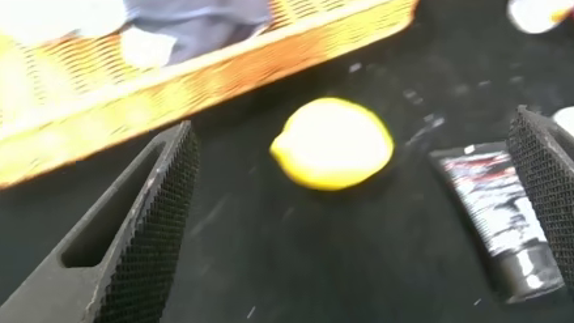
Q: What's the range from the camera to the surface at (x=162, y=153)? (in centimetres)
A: 10.7 centimetres.
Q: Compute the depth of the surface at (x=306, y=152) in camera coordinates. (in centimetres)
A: 30.1 centimetres.
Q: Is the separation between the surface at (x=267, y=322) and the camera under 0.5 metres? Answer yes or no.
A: Yes.
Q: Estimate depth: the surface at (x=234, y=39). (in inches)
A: 13.5 inches.
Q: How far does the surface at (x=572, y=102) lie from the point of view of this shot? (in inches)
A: 15.2 inches.
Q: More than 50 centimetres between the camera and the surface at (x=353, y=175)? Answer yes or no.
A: No.
